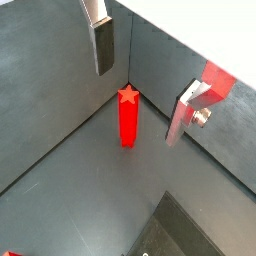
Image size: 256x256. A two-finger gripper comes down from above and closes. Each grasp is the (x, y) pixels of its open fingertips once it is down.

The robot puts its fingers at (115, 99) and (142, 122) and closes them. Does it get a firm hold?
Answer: Yes

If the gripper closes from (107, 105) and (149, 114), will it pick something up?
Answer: Yes

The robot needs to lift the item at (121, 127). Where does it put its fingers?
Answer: [[112, 110], [144, 111]]

